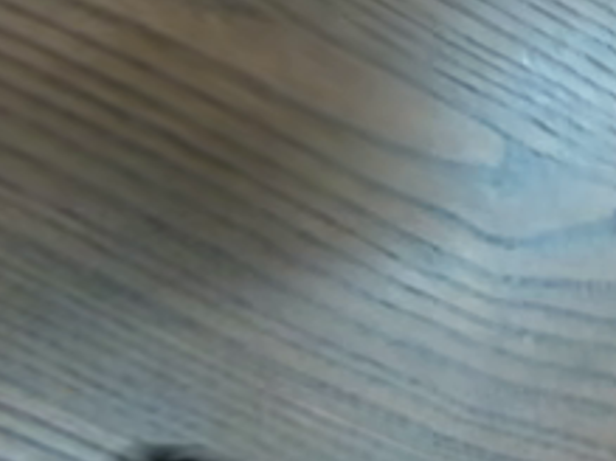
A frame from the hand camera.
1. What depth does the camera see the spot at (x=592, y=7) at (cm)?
It's 22.8 centimeters away.
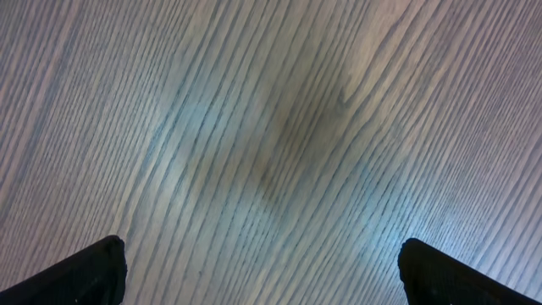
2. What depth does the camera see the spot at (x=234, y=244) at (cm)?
It's 22.2 centimeters away.
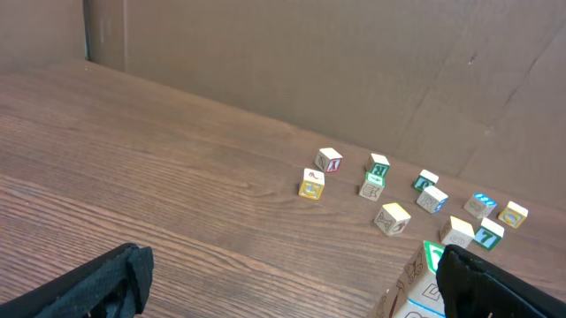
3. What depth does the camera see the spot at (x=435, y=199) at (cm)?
It's 45.6 centimeters away.
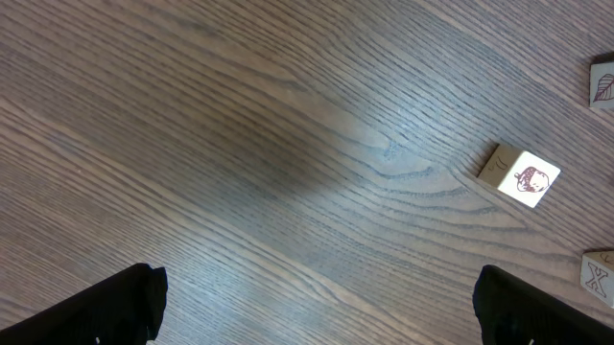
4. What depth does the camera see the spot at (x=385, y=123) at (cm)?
It's 22.9 centimeters away.
